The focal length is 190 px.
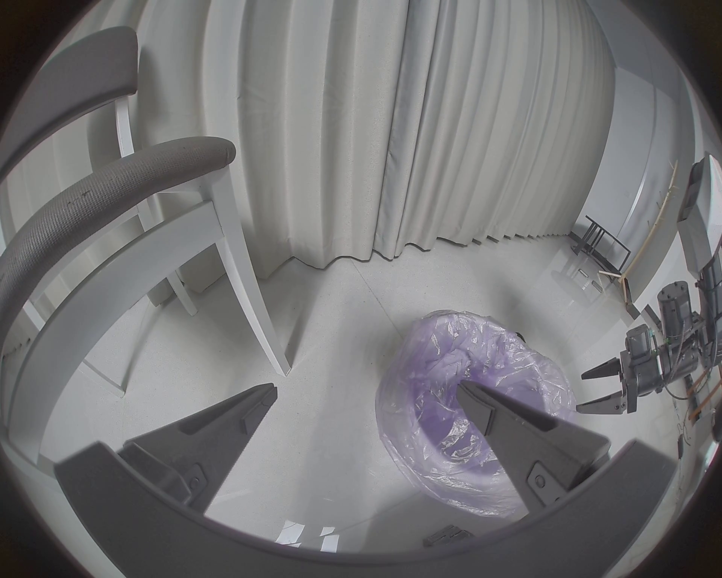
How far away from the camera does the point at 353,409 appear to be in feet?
1.240

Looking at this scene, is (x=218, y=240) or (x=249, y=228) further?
(x=249, y=228)

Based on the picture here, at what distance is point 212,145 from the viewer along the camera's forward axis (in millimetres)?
106

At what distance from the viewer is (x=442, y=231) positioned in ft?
3.029

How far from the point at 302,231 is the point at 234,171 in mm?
279

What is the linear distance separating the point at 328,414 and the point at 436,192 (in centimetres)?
82.3

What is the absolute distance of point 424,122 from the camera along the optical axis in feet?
1.491

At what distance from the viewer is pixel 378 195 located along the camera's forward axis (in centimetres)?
59.5

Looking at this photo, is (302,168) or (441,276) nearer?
(302,168)

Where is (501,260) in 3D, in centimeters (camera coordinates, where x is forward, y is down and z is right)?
(95.1, -16.6, 79.5)

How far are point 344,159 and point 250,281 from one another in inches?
18.75

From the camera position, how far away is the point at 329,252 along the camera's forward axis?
0.680m

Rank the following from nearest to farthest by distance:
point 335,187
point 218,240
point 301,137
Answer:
point 218,240, point 301,137, point 335,187

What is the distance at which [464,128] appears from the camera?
0.523 metres

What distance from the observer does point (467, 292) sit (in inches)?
27.71

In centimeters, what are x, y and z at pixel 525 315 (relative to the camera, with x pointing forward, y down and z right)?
(64.9, 10.4, 67.3)

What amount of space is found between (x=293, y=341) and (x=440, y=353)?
37.2 centimetres

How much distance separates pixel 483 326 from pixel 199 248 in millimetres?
378

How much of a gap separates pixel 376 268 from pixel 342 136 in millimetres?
469

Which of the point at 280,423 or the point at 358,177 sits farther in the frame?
the point at 358,177

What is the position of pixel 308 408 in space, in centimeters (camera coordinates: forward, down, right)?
(36.7, 25.3, -11.2)

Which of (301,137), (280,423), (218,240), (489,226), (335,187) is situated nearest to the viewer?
(218,240)

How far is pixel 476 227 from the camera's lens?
2.959 ft
